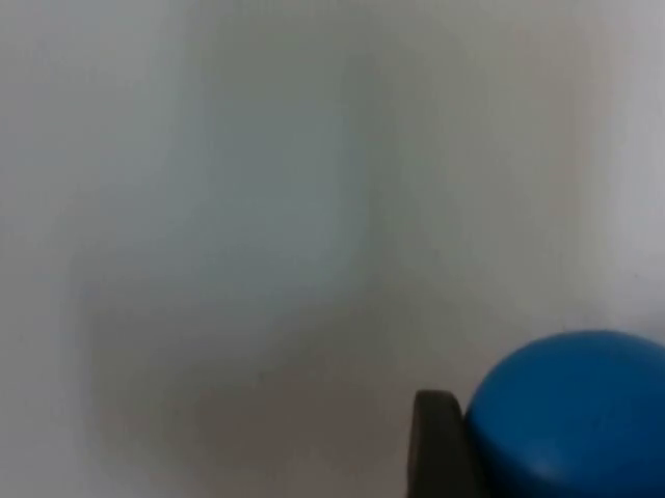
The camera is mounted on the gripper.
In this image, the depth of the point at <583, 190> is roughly 13 cm.
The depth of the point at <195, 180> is 14 cm.
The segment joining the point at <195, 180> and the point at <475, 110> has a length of 6 cm.
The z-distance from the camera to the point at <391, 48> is 13 cm.
